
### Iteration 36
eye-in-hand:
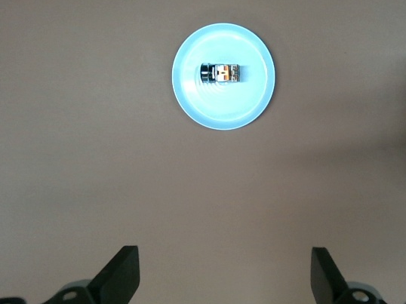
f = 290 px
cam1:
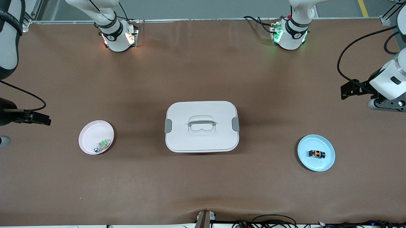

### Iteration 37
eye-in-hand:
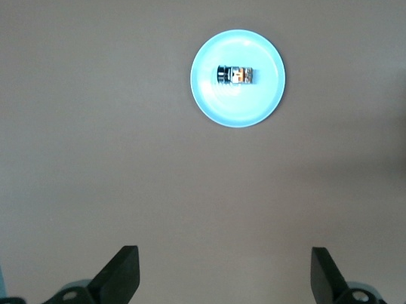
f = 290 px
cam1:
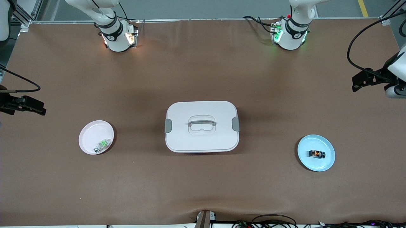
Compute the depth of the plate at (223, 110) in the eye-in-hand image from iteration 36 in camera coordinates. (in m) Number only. 0.545
